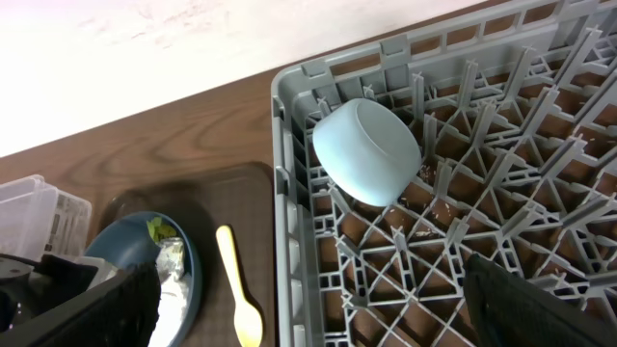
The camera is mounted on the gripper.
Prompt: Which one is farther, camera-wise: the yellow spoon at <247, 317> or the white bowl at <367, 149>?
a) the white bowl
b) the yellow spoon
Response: b)

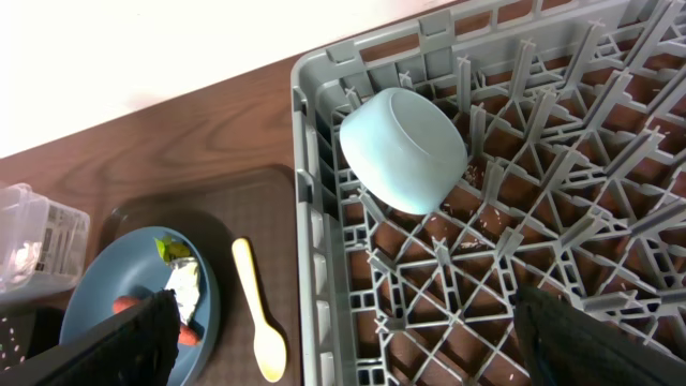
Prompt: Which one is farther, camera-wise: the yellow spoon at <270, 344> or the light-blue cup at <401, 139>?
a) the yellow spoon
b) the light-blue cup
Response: a)

